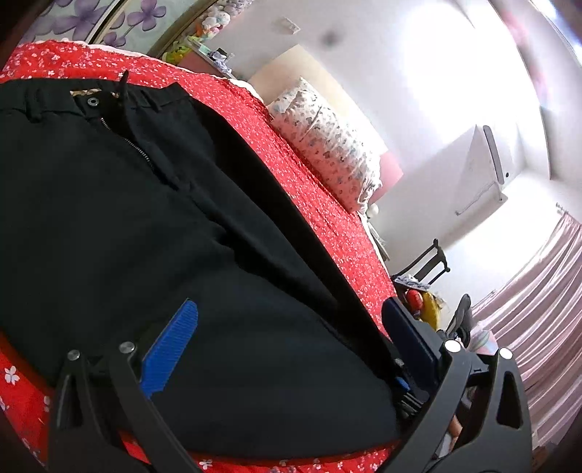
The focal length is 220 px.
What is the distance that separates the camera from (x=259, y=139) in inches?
27.52

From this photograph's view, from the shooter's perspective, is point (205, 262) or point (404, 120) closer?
point (205, 262)

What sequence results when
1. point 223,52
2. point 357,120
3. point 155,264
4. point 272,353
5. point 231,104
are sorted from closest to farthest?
1. point 155,264
2. point 272,353
3. point 231,104
4. point 223,52
5. point 357,120

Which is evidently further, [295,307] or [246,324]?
[295,307]

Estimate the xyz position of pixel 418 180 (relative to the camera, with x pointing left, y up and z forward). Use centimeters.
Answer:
(-127.3, 58.8, 192.5)

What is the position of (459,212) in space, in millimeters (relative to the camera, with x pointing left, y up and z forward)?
(-2031, 318, 2113)

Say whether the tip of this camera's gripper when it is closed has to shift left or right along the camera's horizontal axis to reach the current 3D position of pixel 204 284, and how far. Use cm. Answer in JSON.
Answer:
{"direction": "left", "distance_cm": 6.3}

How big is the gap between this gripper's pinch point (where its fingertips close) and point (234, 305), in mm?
59

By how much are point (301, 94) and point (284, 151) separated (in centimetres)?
46.4

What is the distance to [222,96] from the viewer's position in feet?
2.115

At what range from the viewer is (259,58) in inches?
53.72

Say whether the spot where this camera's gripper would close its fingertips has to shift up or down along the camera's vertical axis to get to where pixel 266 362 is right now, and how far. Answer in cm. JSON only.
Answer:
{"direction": "down", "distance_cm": 5.7}

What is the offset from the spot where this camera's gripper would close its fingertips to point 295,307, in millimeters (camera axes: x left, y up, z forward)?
(-6, -42, 116)

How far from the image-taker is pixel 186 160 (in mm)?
224

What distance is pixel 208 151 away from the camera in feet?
0.944

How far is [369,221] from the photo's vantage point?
2117 mm

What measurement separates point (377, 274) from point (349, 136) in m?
0.741

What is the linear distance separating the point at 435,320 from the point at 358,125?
5.698ft

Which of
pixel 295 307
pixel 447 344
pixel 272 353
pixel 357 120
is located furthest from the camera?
pixel 357 120

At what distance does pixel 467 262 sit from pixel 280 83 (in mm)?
2651

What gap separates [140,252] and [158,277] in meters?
0.020

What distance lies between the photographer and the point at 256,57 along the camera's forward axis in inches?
53.53

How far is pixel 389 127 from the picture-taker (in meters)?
1.681

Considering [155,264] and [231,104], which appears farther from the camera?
[231,104]

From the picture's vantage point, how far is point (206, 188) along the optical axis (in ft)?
0.726

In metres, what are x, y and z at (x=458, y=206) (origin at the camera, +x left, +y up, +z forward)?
(-1.975, 0.380, 2.076)

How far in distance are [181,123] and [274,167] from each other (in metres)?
0.368
